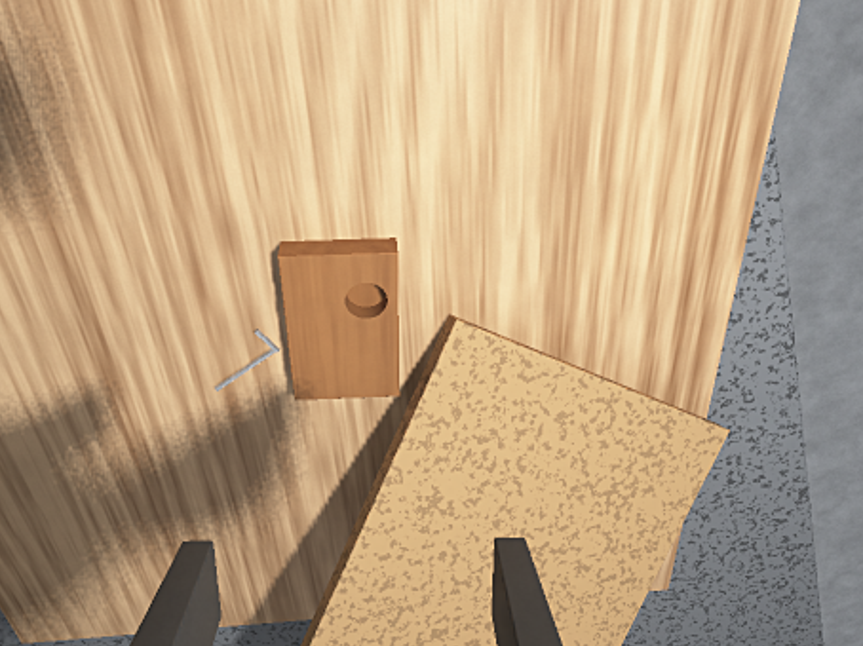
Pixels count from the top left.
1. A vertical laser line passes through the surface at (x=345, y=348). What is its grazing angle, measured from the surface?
90°
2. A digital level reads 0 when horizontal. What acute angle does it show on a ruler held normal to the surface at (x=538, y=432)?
67°
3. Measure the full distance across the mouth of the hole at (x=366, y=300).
0.8 in
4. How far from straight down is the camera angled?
35°
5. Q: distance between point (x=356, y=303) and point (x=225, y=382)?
3.4 in
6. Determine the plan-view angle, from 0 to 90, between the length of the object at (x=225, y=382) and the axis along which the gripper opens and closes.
36°
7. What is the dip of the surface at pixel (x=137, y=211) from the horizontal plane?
0°
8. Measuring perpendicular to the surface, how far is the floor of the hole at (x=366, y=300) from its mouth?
0.4 in
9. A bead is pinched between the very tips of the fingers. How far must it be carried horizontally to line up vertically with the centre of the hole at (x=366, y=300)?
1.5 in
